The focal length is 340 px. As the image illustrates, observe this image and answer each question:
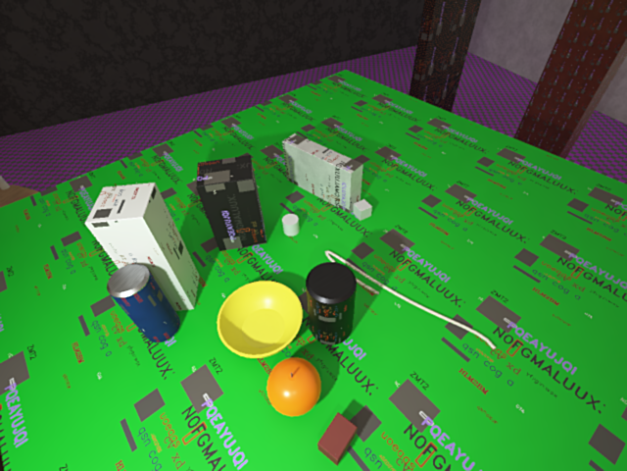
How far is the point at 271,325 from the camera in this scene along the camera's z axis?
1.743ft

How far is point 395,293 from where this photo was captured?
0.56 metres

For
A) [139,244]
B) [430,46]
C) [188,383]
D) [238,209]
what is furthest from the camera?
[430,46]

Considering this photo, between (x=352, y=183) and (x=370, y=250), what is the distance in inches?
5.15

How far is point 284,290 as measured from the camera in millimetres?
540

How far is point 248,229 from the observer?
61.6 cm

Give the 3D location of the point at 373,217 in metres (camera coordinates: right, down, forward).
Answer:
(0.122, -0.037, 0.690)

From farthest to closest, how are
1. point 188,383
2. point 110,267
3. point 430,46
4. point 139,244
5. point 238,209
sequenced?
point 430,46 → point 110,267 → point 238,209 → point 188,383 → point 139,244

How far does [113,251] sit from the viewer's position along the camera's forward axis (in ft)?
1.46

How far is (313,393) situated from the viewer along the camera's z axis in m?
0.42

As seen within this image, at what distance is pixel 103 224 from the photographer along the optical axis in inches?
16.13

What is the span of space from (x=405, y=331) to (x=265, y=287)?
0.746 feet

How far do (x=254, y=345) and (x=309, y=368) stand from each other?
0.11 metres

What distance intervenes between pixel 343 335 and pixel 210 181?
12.25 inches

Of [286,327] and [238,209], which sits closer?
[286,327]

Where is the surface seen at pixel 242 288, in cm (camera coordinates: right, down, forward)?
(-11.2, 8.4, 53.8)

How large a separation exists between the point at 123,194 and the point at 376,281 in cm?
39.8

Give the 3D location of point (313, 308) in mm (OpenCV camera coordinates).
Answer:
(1, 96, 448)

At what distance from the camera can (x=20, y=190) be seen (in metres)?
1.30

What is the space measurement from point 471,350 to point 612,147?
240.5cm

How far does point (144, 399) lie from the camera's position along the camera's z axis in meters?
0.47

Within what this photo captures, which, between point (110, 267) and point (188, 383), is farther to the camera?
point (110, 267)
